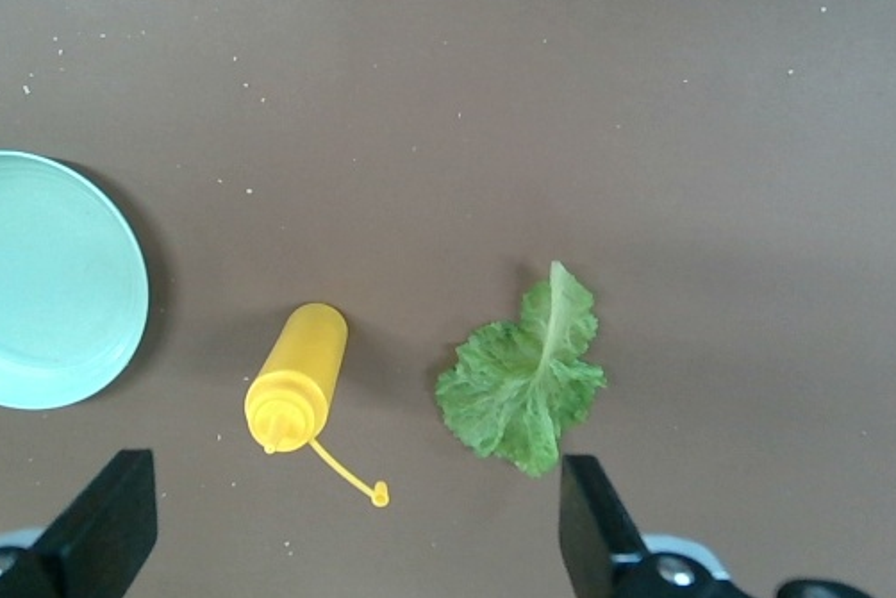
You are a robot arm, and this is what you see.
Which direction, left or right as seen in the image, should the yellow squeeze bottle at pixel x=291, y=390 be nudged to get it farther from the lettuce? Left.
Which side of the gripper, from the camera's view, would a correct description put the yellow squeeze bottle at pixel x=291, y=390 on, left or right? Left.
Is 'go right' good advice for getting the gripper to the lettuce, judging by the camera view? Yes.
